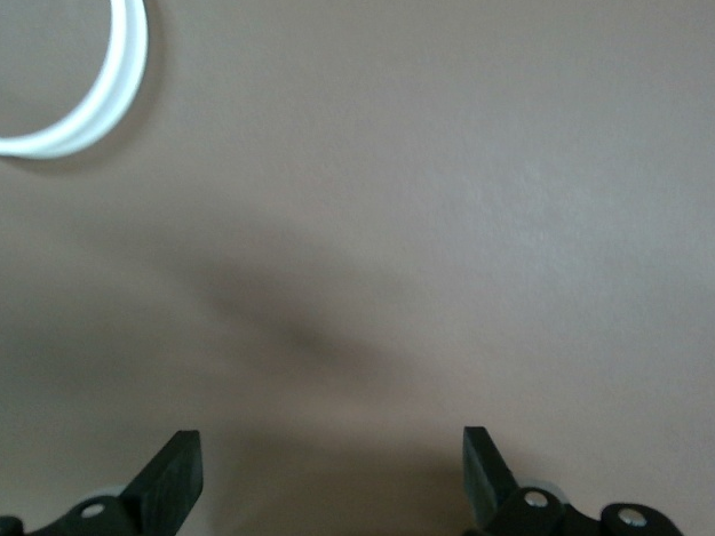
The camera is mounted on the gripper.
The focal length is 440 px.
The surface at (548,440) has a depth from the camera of 29 centimetres.
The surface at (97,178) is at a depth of 29 centimetres.
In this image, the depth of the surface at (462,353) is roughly 29 centimetres.
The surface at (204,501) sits 31 centimetres from the camera.
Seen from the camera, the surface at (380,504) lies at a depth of 30 centimetres.
